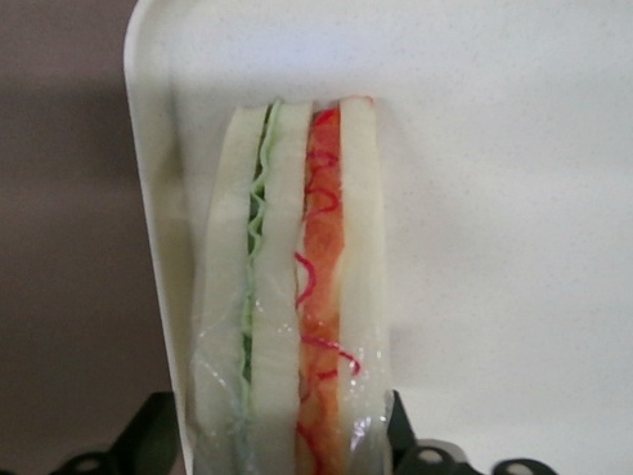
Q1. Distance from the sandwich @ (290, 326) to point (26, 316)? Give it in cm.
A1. roughly 13.1 centimetres

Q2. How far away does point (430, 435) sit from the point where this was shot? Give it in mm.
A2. Roughly 214 millimetres.

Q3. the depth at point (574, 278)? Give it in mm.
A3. About 188 millimetres.

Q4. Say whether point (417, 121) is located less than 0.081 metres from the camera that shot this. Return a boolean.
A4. false

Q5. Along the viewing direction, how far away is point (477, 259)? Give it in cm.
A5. It's roughly 18.7 centimetres from the lens.

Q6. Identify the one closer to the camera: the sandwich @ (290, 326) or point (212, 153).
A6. It's the sandwich @ (290, 326).

